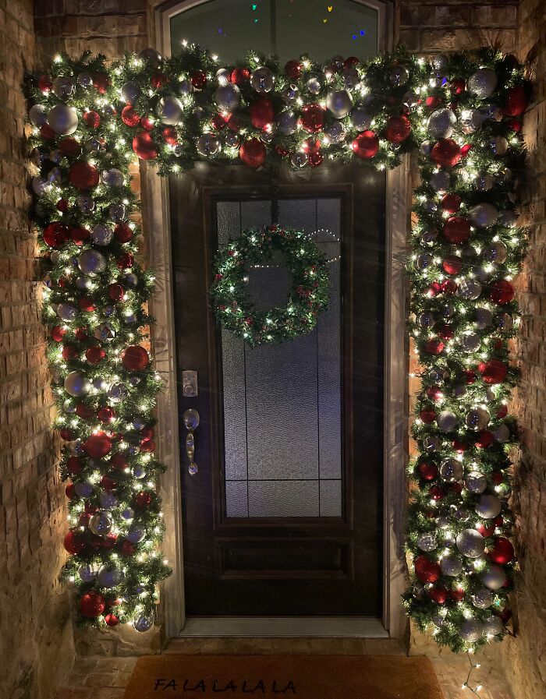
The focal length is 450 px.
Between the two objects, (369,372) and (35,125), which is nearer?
(35,125)

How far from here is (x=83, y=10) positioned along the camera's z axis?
216 centimetres

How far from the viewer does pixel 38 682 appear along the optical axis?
2.11 m

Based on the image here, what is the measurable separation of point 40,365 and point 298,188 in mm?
1569

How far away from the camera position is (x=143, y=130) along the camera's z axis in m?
1.98

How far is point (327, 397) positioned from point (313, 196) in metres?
1.09

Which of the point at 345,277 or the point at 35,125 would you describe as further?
the point at 345,277

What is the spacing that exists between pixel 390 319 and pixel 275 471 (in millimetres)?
1074

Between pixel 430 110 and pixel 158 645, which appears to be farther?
pixel 158 645

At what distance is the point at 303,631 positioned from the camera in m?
2.54

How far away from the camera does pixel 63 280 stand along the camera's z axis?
6.66 ft

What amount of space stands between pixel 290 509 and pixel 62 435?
1302 mm

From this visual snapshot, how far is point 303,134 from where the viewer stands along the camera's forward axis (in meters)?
1.96

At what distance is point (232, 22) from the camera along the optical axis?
2.30 m

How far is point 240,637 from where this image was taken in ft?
8.30

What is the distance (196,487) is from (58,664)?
1095 millimetres

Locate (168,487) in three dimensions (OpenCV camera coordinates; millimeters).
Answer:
(-583, 767, 2488)

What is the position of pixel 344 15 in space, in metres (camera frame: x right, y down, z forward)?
(0.36, -1.70, 2.28)

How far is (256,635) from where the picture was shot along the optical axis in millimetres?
2533

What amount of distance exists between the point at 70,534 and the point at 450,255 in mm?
2237

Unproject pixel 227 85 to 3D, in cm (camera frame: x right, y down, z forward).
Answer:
(-19, -109, 185)
